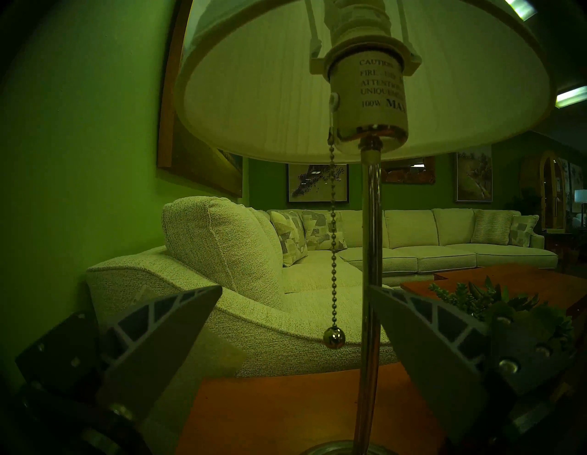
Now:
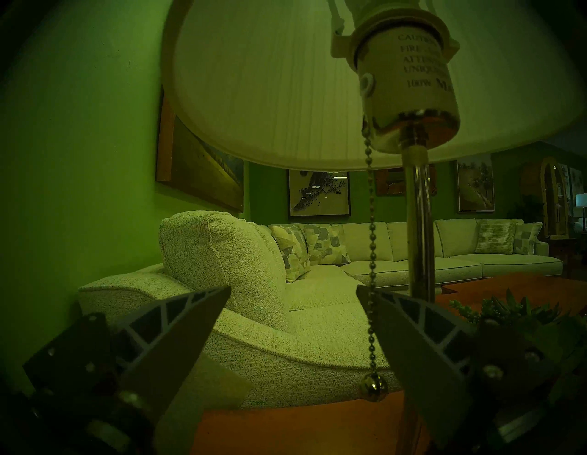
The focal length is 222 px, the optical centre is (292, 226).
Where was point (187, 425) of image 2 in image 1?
[187, 394]
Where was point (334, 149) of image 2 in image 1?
[319, 146]
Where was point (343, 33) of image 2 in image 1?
[319, 55]
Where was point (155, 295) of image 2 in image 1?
[160, 274]
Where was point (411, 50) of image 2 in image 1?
[369, 74]
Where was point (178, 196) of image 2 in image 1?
[178, 181]
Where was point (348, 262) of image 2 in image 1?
[344, 247]
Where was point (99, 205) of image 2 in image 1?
[104, 191]
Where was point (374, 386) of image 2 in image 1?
[334, 336]
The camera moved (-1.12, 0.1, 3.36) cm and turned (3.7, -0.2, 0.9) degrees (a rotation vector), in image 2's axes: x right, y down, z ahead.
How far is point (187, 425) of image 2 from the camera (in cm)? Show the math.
Match in image 1: (187, 394)
Lens distortion: too large to triangulate
Depth ~ 32.4 cm
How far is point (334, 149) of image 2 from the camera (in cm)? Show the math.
Match in image 1: (319, 146)
Lens distortion: small
With the camera's turn undone = (319, 146) rotated by (-3.7, 0.2, -0.9) degrees = (318, 161)
Parallax in x = 318 - 334 = -16 px
Pixels from centre = 318 - 292 = 26 px
Depth = (focal length * move right - pixels from centre * move ahead) / parallax = (222 * (-1.12) - 26 * 3.36) / (-16) = (-248.64 - 87.36) / (-16) = -336 / (-16) = 21.0 cm
